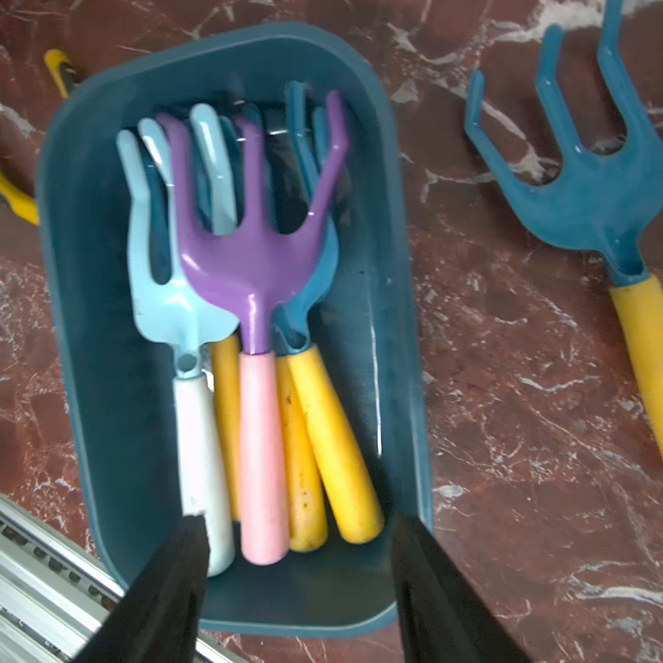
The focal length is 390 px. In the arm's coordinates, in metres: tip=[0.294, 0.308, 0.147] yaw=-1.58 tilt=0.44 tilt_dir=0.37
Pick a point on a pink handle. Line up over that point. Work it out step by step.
Pink handle: pixel (262, 479)
Going straight down, the gripper lands at: (333, 408)
Offset right in the image ≈ -0.035 m
Offset up in the image ≈ -0.032 m
Image right, in the arm's axes = (cos(yaw), sin(yaw)) = (cos(-1.58), sin(-1.58)) = (-0.009, -1.000)
Image up, in the arm's axes = (-sin(yaw), cos(yaw)) = (1.000, -0.009)
Move = offset right · image right + offset up · image up = -0.035 · (-0.009, -1.000) + (-0.032) · (1.000, -0.009) = (-0.032, 0.035) m
New position = tip + move = (0.294, 0.308) + (-0.032, 0.035) = (0.262, 0.343) m
Distance to move = √((-0.032)² + 0.035²) = 0.047 m
Lined up already (within 0.02 m)? 0.047 ≥ 0.02, so no
